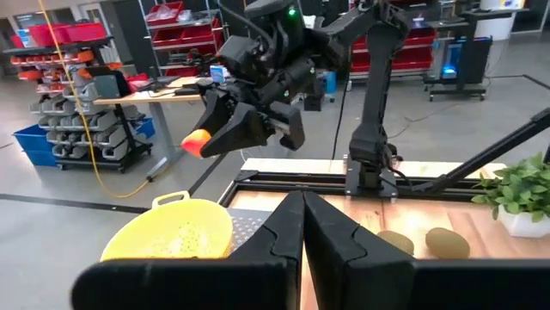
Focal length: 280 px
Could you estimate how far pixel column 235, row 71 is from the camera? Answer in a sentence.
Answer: Pixel column 235, row 71 appears at a camera distance of 0.34 m.
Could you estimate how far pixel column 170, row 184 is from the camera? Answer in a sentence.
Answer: Pixel column 170, row 184 appears at a camera distance of 2.52 m.
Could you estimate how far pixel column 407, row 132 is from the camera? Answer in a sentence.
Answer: Pixel column 407, row 132 appears at a camera distance of 2.89 m.
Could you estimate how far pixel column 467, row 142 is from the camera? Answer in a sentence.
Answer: Pixel column 467, row 142 appears at a camera distance of 2.57 m.
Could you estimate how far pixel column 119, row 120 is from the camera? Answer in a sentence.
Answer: Pixel column 119, row 120 appears at a camera distance of 2.76 m.
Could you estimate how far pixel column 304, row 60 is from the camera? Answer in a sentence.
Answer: Pixel column 304, row 60 appears at a camera distance of 0.38 m.
